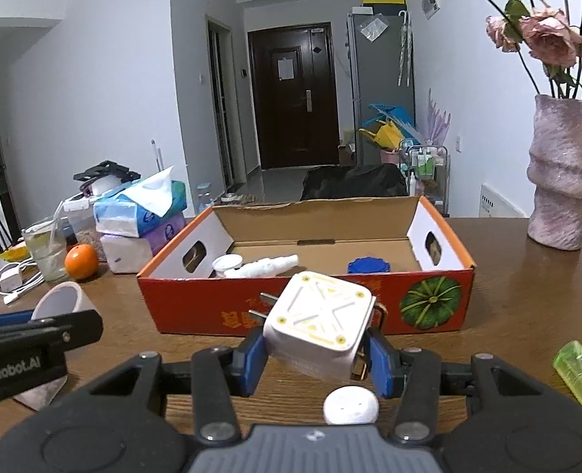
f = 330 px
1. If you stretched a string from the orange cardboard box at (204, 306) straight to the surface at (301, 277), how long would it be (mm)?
roughly 192 mm
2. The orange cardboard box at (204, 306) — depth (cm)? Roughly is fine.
roughly 31 cm
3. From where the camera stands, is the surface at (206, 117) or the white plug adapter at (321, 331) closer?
the white plug adapter at (321, 331)
